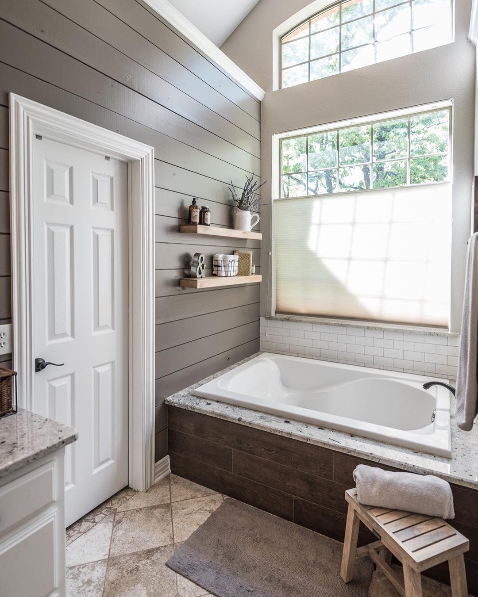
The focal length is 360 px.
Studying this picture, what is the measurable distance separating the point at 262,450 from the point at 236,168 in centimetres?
218

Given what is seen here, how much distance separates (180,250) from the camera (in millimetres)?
2412

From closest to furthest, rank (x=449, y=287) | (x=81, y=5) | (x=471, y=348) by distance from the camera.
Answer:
1. (x=471, y=348)
2. (x=81, y=5)
3. (x=449, y=287)

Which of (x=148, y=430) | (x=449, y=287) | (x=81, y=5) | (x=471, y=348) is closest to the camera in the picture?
(x=471, y=348)

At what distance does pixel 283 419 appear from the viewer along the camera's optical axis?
2.07 m

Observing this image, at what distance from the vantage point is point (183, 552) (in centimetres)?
173

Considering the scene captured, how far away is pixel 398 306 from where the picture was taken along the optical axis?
2900 millimetres

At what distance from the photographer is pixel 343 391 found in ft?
9.24

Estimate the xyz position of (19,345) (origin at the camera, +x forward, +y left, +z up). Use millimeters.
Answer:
(1554, 936, -201)

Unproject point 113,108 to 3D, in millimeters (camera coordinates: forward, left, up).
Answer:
(1934, 663, 1008)

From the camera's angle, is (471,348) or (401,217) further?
(401,217)

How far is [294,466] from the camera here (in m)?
1.91

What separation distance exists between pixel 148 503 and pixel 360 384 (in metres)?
1.67

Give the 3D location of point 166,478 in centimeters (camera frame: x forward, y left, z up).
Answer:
(234, 47, -116)

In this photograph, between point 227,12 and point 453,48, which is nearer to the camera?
point 453,48

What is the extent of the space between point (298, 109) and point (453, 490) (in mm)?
3004

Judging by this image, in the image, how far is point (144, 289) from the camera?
2.15m

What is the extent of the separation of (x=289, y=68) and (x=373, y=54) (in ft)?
2.47

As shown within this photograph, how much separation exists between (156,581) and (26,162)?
6.15ft

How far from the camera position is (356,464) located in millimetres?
1744

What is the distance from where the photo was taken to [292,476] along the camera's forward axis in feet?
6.29

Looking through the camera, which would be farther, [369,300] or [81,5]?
[369,300]

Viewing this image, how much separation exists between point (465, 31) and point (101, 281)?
9.90 feet
